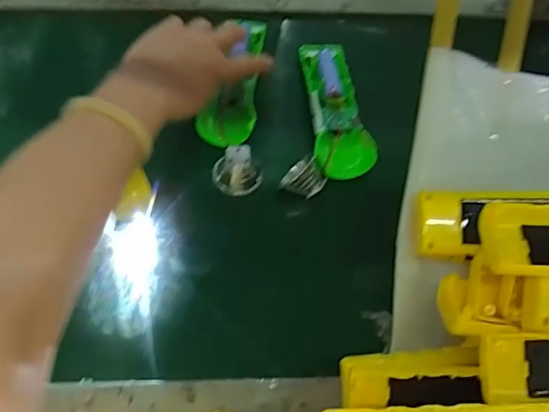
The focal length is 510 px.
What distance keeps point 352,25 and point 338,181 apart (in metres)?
0.21

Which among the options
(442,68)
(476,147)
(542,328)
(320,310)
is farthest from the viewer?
(320,310)

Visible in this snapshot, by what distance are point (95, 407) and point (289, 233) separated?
216 millimetres

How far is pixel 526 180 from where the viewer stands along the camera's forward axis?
1.227 feet

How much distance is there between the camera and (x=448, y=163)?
0.36m

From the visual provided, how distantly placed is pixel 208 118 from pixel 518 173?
262mm

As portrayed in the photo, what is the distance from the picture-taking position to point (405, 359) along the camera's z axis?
320mm

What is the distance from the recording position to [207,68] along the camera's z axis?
0.41 m

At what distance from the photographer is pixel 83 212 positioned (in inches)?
11.08

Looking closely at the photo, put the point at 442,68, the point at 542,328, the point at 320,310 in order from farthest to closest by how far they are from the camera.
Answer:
the point at 320,310, the point at 442,68, the point at 542,328

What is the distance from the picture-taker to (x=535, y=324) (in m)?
0.29

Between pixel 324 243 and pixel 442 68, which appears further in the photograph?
pixel 324 243

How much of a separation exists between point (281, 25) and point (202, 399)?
0.39 meters

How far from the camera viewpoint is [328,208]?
0.46m

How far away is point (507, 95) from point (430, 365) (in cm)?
18.5

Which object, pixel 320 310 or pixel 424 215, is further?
pixel 320 310

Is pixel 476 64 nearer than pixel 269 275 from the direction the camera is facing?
Yes

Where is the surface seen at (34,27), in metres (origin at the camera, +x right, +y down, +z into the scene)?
(-0.357, -0.265, 0.756)

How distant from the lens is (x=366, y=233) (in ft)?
1.48

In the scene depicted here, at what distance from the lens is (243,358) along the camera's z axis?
1.480ft

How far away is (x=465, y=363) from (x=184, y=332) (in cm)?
24.5

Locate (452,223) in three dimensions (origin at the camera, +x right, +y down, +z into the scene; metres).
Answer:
(0.112, 0.011, 0.326)

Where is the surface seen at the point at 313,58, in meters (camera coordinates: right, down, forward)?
(0.039, -0.151, 0.526)
